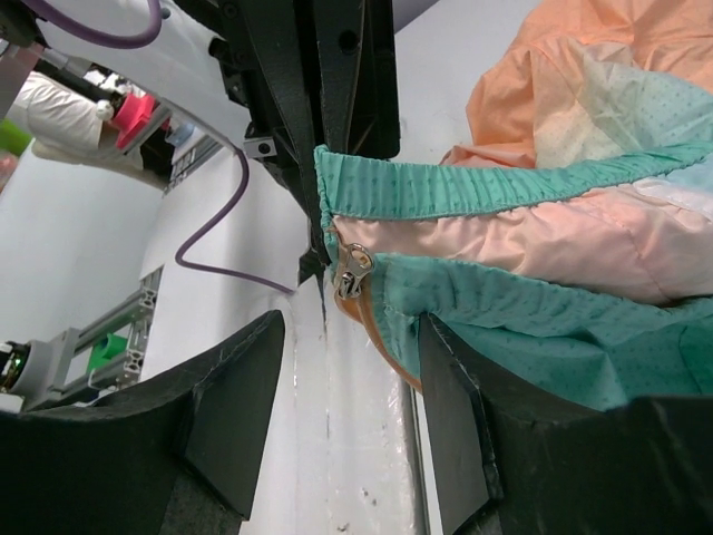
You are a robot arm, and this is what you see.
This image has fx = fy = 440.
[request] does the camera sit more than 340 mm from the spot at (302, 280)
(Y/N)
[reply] Y.
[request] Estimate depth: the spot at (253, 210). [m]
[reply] About 0.704 m.
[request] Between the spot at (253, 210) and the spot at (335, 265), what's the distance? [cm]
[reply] About 58.3 cm.
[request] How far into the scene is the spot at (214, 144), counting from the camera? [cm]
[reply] About 94.0 cm.
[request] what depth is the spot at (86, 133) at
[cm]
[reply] About 139.8 cm.
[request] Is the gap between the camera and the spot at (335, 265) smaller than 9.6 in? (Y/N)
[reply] Y.
